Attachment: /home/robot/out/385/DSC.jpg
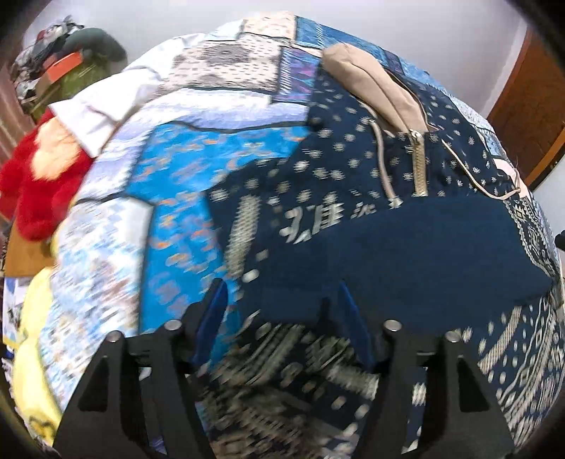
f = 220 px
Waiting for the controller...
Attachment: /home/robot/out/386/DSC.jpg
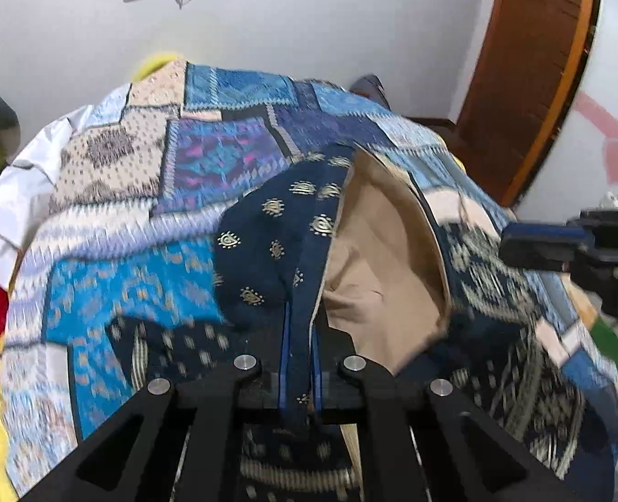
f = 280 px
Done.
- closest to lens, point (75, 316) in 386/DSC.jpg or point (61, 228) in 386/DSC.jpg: Point (75, 316) in 386/DSC.jpg
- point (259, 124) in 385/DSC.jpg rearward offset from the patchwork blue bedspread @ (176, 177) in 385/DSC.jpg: 47 mm
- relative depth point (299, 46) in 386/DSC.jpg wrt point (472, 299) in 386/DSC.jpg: 902 mm
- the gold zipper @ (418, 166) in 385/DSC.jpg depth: 195 mm
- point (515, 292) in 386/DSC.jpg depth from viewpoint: 260 mm
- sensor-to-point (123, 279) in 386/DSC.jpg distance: 274 mm
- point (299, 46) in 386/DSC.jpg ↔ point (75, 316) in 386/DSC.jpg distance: 1486 mm
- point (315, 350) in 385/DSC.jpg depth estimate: 144 mm
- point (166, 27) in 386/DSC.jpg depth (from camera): 819 mm
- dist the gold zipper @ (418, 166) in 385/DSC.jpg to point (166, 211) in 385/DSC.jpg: 256 mm
